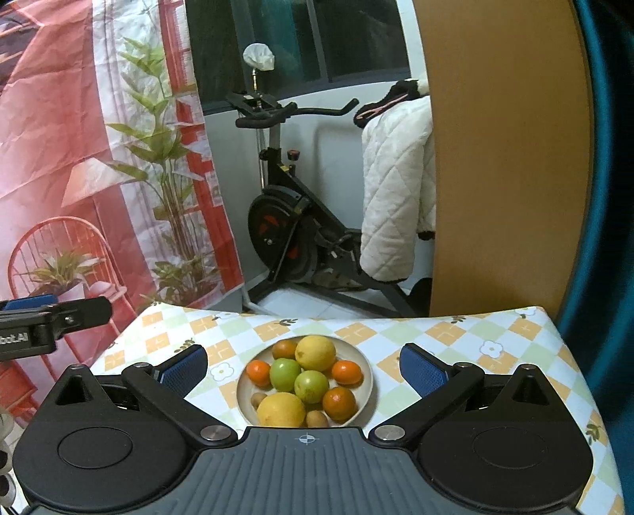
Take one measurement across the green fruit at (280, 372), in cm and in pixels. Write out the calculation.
Real size ≈ 3.8 cm
Opposite edges: (270, 368), (295, 379)
Size in the image = √((295 - 270)² + (379 - 368)²) = 27 px
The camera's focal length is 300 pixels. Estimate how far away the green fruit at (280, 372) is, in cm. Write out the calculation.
Distance = focal length · real size / size in the image = 300 · 3.8 / 27 = 42.2 cm
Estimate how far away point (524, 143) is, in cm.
35.6
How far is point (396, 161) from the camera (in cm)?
66.9
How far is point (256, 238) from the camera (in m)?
1.536
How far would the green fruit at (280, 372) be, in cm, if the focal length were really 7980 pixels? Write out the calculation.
Distance = focal length · real size / size in the image = 7980 · 3.8 / 27 = 1123.1 cm
